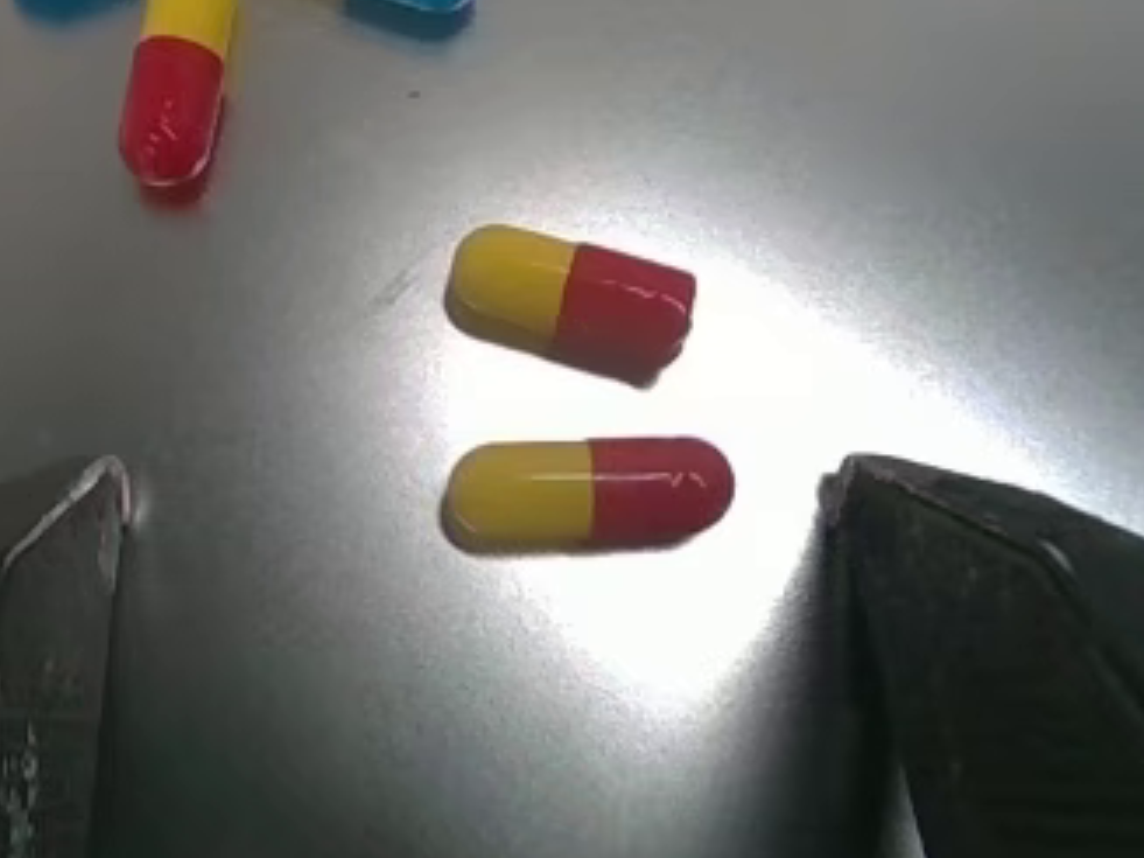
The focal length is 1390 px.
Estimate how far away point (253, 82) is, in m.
0.117
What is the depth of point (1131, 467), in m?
0.104
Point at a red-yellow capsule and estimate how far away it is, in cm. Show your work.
Location: (523, 495)
Opposite edges: (449, 493), (732, 493)
Apparent span = 732 − 449 = 283 px
True span ≈ 2.1 cm
Distance from the camera = focal length × true span / apparent span = 1390 × 2.1 / 283 = 10.3 cm
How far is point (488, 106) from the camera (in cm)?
11.6
